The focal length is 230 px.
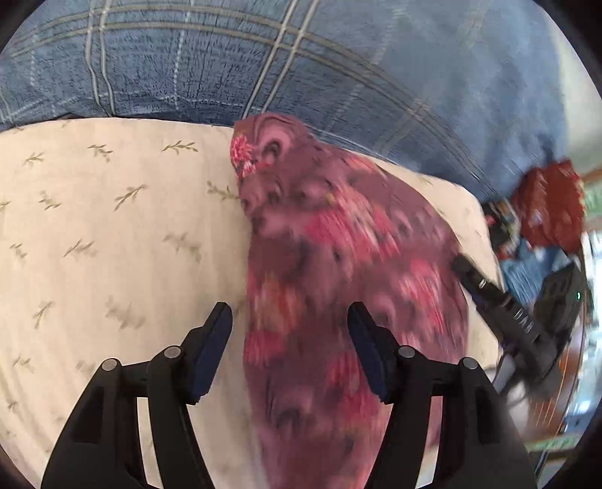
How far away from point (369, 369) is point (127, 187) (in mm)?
182

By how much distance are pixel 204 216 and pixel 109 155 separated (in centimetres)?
9.9

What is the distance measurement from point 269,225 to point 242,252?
3.5 cm

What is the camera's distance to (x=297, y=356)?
109mm

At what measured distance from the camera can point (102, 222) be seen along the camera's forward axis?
0.373ft

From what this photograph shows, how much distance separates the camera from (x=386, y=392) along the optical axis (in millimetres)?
63

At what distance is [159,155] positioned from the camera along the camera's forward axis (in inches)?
5.78

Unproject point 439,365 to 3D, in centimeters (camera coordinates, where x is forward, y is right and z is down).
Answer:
(6.8, 5.6, 4.5)

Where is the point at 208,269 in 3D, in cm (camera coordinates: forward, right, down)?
(13.9, -5.5, 1.3)

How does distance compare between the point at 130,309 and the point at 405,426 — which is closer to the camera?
the point at 405,426

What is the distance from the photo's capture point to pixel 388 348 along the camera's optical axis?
79 millimetres

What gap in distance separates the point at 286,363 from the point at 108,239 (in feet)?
0.43

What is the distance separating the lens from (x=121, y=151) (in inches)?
5.18

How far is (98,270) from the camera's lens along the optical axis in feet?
0.34

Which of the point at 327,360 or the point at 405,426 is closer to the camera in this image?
the point at 405,426

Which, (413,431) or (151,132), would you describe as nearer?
(413,431)

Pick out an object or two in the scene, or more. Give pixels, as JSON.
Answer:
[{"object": "blue plaid blanket", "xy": [263, 60]}]

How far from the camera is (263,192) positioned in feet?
0.46
